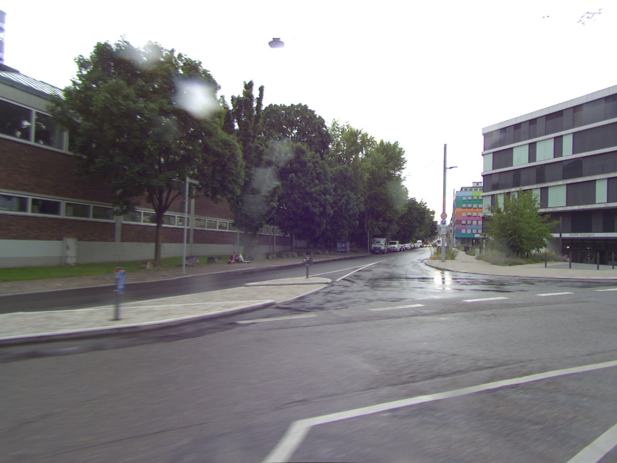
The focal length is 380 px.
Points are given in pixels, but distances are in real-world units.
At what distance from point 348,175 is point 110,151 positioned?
30.2 metres

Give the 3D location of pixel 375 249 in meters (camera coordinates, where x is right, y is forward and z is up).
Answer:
(9.75, 55.51, -2.46)

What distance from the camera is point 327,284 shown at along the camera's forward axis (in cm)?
1289

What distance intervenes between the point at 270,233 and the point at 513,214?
25.0 metres

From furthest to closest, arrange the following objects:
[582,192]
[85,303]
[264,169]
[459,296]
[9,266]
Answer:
[582,192]
[264,169]
[9,266]
[459,296]
[85,303]

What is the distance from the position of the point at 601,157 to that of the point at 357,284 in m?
54.3

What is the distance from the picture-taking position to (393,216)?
245ft

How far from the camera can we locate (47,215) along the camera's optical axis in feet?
63.3

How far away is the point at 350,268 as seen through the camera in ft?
66.3

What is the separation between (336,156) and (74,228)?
36924mm

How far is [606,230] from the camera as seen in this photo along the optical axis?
49.3 metres

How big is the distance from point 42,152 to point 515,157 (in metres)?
64.7

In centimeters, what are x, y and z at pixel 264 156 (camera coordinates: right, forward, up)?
(-346, 2983, 568)

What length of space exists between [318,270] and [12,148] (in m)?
15.2

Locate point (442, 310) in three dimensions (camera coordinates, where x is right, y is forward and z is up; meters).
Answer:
(2.88, 8.11, -1.62)

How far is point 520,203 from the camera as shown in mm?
29344

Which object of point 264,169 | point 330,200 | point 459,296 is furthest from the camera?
point 330,200

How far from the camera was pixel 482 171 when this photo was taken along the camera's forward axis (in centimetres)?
6794

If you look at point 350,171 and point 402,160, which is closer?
point 350,171

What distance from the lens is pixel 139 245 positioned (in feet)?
82.0

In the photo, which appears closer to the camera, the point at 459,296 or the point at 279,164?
the point at 459,296

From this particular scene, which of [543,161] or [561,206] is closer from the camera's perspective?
[561,206]

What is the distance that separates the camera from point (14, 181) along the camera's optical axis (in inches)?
701
